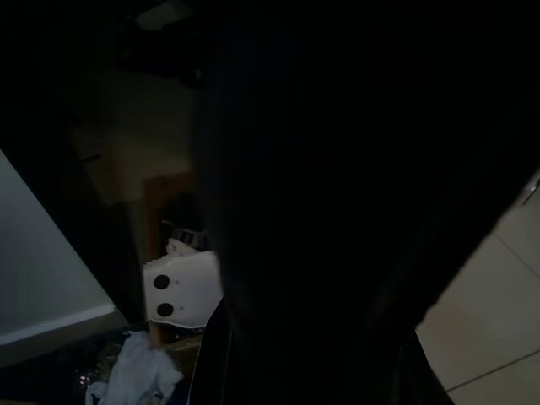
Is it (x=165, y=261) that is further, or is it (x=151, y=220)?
(x=151, y=220)

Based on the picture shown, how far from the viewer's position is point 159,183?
903 millimetres

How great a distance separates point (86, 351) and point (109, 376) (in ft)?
0.305

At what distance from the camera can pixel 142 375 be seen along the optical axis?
682 millimetres

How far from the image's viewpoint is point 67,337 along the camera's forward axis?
74.1cm

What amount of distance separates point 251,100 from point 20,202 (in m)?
0.546

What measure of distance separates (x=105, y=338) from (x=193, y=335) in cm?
27.6

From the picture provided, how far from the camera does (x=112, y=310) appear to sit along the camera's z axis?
2.427 ft

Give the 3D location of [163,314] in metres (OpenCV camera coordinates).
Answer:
(-0.190, 0.212, 0.628)

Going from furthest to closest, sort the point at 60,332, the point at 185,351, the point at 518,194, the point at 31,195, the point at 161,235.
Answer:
the point at 161,235
the point at 60,332
the point at 185,351
the point at 31,195
the point at 518,194

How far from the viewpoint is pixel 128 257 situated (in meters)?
0.864

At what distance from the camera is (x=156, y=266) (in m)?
0.688

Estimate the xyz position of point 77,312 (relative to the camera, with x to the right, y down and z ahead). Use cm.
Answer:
(-40.0, 23.9, 72.0)

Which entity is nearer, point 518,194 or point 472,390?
point 518,194

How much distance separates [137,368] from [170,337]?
14.2 cm

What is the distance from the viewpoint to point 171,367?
2.253 ft

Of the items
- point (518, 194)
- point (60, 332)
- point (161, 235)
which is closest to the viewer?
point (518, 194)

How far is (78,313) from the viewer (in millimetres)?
722

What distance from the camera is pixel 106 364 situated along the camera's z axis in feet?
2.325

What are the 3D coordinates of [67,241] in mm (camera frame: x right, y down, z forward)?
(-335, 70, 574)

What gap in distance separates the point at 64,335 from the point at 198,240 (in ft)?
1.150

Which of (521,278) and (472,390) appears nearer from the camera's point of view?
(472,390)

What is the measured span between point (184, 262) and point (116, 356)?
244 millimetres
